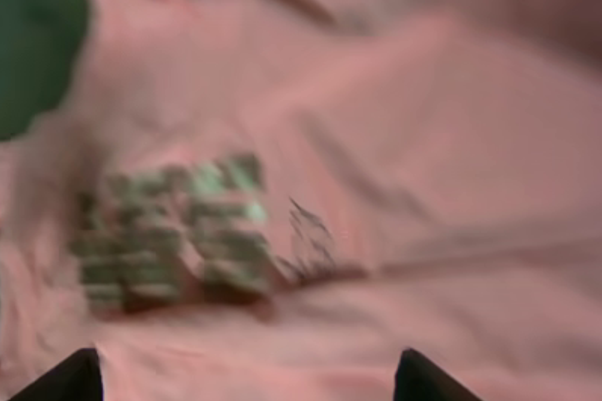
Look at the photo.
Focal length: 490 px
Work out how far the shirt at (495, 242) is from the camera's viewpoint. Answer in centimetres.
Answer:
19.5 centimetres
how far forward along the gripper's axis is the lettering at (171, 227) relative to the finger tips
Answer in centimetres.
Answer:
21.7 centimetres
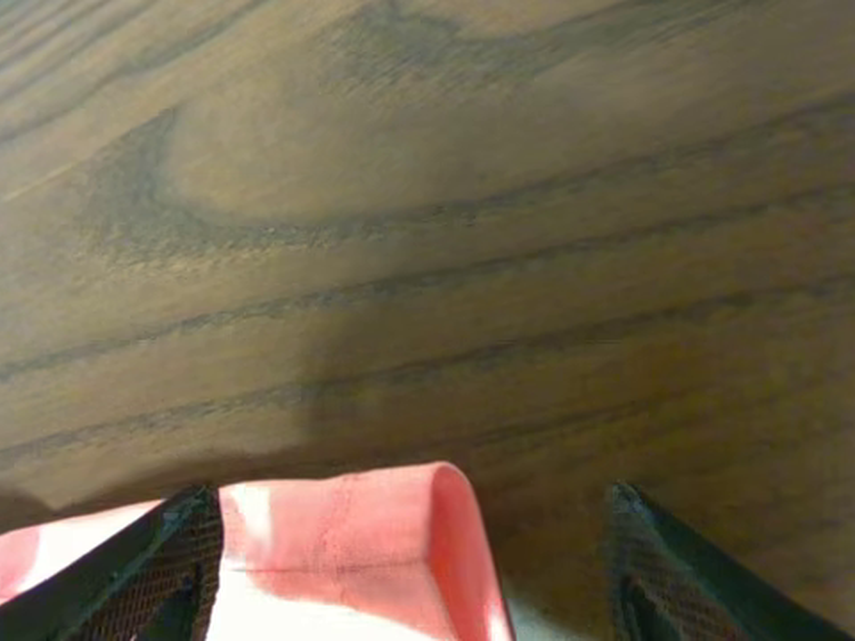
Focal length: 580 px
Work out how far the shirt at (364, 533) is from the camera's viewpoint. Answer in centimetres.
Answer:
10.0 centimetres
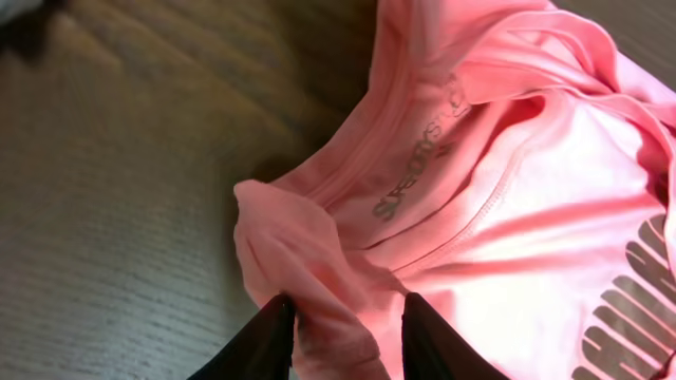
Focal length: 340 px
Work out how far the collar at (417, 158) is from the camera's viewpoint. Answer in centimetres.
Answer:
15.5 centimetres
